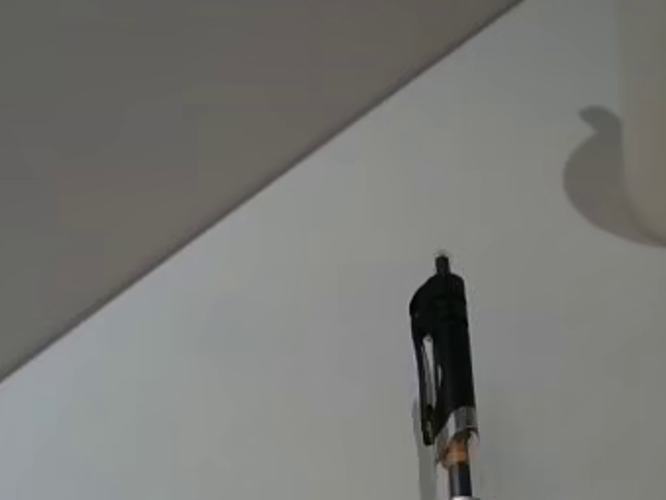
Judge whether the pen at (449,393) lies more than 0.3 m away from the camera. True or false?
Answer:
false
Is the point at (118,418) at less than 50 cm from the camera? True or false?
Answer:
true
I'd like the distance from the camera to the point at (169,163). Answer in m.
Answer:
roughly 0.330 m
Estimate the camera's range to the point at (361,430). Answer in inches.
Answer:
roughly 9.5 in
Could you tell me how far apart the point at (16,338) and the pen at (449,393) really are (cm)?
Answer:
roughly 19.4 cm
